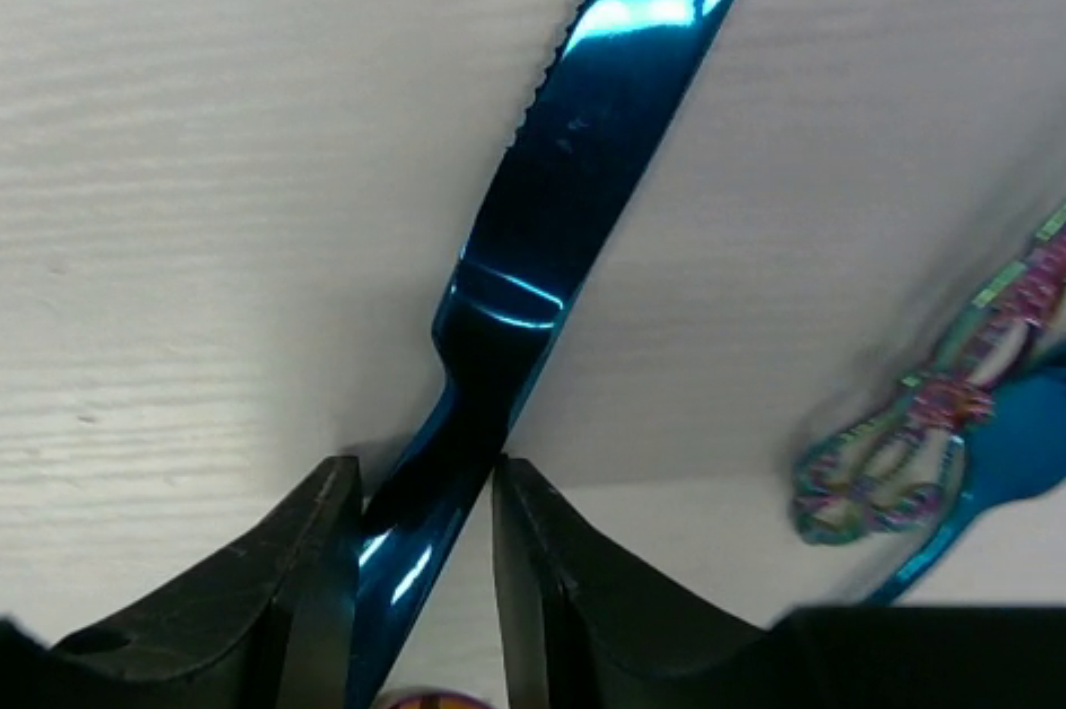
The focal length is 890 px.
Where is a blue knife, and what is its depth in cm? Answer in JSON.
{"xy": [649, 16], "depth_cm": 12.2}
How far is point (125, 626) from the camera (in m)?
0.078
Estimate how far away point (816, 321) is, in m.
0.141
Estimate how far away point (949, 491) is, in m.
0.152
